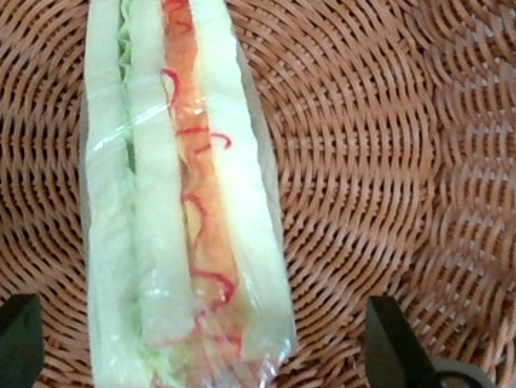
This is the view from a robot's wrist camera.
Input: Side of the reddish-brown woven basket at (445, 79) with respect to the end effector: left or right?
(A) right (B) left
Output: (A)
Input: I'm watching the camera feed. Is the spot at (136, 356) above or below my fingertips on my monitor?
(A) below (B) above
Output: (A)
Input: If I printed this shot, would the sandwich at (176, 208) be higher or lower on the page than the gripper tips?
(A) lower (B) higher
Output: (B)
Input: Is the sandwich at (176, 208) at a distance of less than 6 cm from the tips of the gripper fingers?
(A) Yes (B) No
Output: (A)
